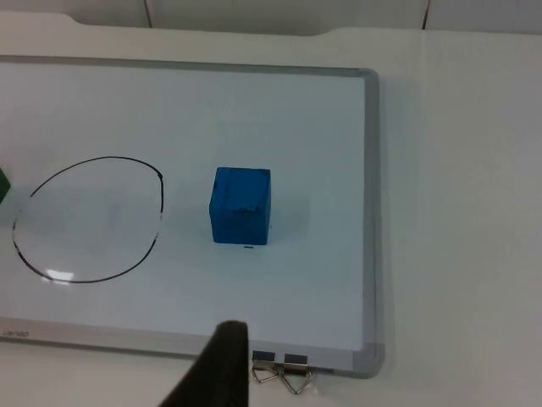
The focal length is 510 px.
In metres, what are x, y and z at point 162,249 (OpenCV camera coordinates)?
(-0.100, 0.029, 0.479)

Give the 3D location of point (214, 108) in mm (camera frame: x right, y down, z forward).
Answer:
(-65, -130, 610)

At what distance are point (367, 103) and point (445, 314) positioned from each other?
0.915 ft

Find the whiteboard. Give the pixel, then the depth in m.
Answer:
[339,170], 0.538 m

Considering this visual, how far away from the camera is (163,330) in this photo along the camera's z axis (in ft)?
1.400

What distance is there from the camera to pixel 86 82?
0.653 meters

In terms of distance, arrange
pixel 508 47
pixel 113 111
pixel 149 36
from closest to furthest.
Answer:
pixel 113 111
pixel 508 47
pixel 149 36

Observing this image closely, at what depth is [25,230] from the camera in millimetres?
500

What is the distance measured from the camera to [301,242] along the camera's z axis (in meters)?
0.478

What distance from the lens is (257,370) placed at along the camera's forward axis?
403 millimetres

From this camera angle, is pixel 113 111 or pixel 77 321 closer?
pixel 77 321

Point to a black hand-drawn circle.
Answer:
(87,218)

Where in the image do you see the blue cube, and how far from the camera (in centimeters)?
(240, 205), 44.2 centimeters

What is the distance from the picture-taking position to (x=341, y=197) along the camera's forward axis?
1.685 ft

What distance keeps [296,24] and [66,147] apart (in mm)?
375

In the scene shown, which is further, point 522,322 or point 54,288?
point 54,288

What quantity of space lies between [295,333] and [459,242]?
180mm

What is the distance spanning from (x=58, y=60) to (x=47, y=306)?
0.381m

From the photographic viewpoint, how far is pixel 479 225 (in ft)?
1.607

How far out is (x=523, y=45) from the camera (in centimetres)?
67.8
